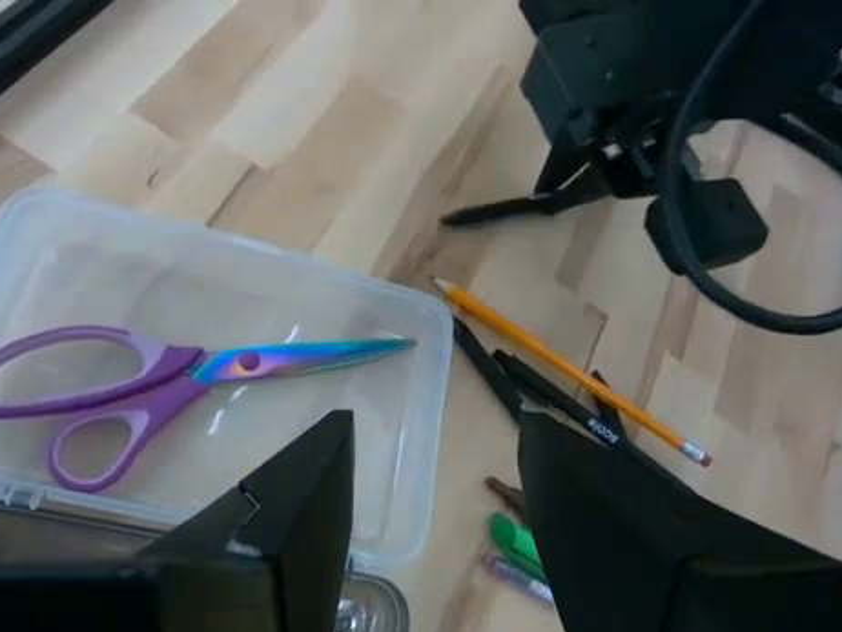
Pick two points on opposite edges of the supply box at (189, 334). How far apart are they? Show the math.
Real size ≈ 15.2 cm
Endpoints: (150, 523), (211, 229)
Size in the image = sqrt((211 - 150)^2 + (523 - 229)^2) = 300 px
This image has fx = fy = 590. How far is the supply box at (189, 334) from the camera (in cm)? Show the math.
Depth = focal length * real size / size in the image = 590 * 15.2 / 300 = 29.9 cm
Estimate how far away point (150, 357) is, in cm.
28.1
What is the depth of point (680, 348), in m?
0.380
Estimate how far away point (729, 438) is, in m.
0.368
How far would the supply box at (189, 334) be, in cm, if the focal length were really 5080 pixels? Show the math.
Depth = focal length * real size / size in the image = 5080 * 15.2 / 300 = 257.4 cm
